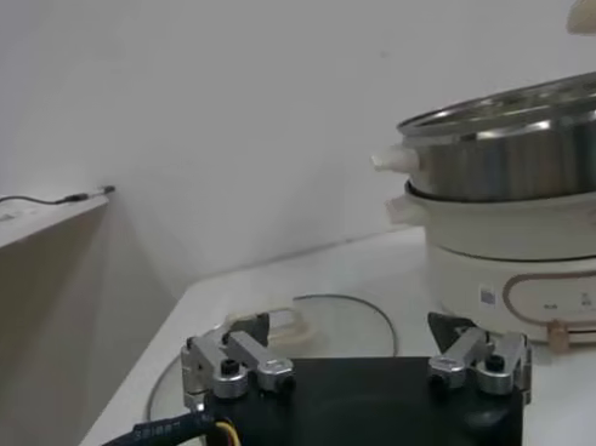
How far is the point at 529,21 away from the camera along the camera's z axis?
66.5 cm

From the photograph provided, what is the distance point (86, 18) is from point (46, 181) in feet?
0.971

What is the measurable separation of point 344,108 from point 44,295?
0.693m

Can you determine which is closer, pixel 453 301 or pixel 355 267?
pixel 453 301

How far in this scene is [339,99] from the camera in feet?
2.338

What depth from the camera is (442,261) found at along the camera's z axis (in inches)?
16.03

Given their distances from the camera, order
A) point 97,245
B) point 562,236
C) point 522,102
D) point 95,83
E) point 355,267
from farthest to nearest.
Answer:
point 97,245, point 95,83, point 355,267, point 522,102, point 562,236

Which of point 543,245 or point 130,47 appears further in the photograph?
point 130,47

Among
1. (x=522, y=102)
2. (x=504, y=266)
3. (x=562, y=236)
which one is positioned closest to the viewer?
(x=562, y=236)

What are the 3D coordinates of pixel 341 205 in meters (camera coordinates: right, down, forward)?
(0.085, -0.034, 0.764)

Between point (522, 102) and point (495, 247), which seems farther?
point (522, 102)

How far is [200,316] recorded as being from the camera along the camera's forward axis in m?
0.635

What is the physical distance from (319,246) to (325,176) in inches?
5.50

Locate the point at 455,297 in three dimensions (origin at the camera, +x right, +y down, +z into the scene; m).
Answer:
(0.165, 0.078, 0.403)

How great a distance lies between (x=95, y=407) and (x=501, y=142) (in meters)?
0.965

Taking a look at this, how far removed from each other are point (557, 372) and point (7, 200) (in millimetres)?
889

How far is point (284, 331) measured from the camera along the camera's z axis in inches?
17.69

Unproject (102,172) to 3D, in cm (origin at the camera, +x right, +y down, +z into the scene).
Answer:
(-35.7, -9.2, 76.1)

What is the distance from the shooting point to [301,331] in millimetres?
444

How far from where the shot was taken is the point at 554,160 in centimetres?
29.0

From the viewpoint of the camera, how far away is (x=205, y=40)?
69.4 centimetres

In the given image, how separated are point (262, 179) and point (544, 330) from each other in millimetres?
536

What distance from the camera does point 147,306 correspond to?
0.829 meters
